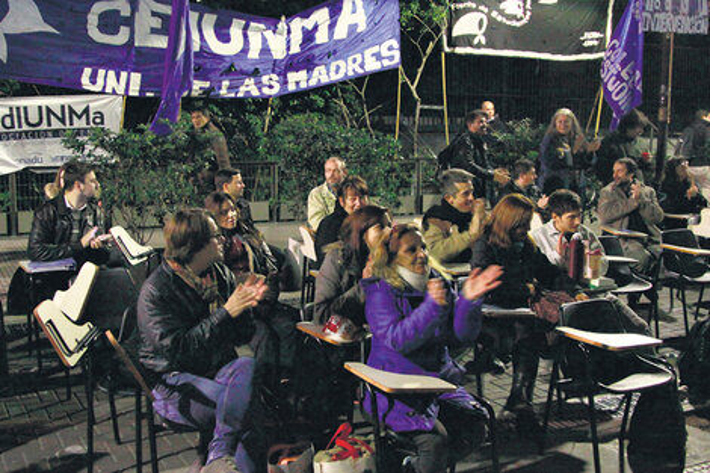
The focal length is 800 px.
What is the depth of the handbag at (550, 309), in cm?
550.8
